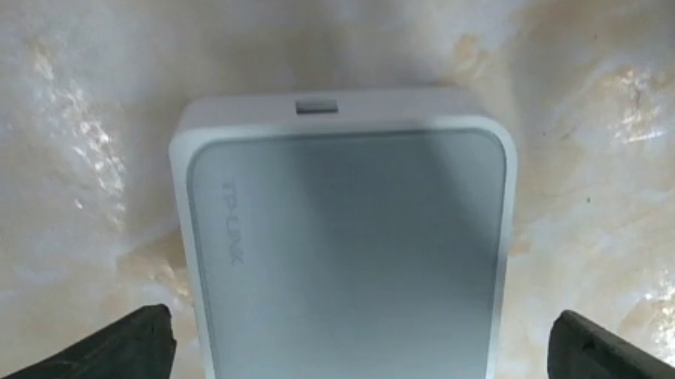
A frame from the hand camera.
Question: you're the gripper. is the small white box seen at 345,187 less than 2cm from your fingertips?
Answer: nope

